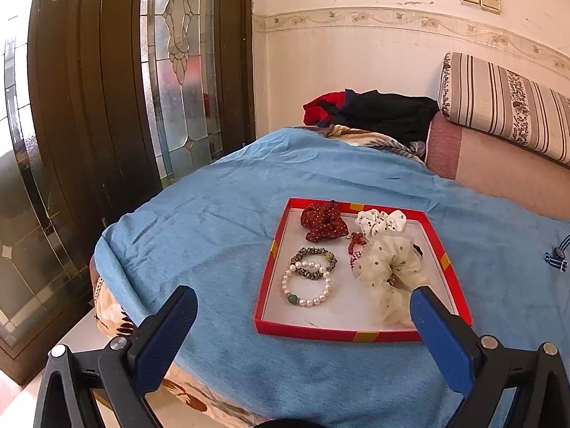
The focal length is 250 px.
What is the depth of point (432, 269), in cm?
35.9
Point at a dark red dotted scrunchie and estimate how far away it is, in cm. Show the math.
Pixel: (323, 219)
Edge pixels: (302, 225), (341, 217)
Size in the image = √((341 - 302)² + (225 - 217)²) = 40 px
Real size ≈ 6.5 cm
Distance from the camera = focal length · real size / size in the image = 250 · 6.5 / 40 = 40.6 cm
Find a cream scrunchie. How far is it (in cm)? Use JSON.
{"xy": [389, 254], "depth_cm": 30.3}
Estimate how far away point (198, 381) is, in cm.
25.4
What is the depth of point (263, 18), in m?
0.990
